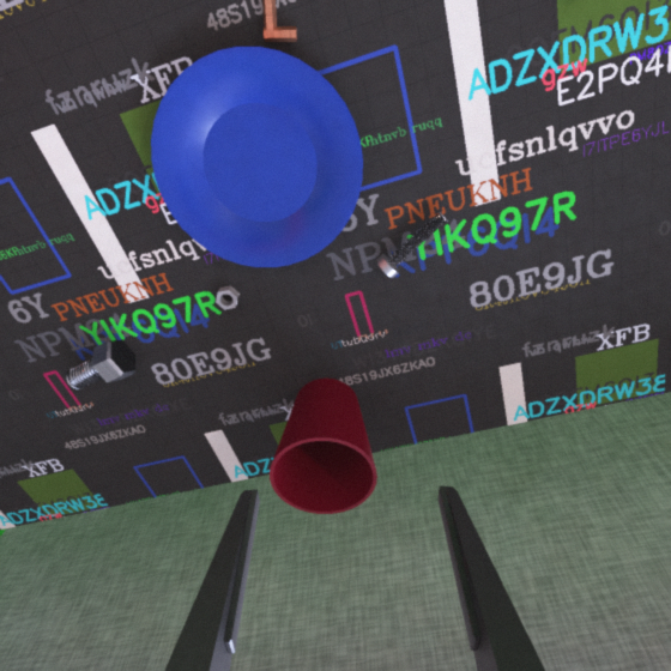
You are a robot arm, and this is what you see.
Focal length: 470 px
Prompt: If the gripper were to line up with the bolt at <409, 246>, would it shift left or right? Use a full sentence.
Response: To center on the bolt at <409, 246>, the arm must translate right.

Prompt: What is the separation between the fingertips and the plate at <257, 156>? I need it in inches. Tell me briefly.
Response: The plate at <257, 156> sits 10.9 in from the gripper's fingertips.

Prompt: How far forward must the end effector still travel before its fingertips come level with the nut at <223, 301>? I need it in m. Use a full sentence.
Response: The forward offset of the nut at <223, 301> from the gripper's fingertips along the approach axis is 0.269 m.

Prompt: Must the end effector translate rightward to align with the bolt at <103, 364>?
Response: No.

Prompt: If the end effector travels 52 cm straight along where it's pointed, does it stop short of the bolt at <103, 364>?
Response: No.

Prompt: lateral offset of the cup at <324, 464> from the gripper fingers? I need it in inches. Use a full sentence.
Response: The horizontal offset in the image from the tool tip to the cup at <324, 464> is 0.5 in to the left.

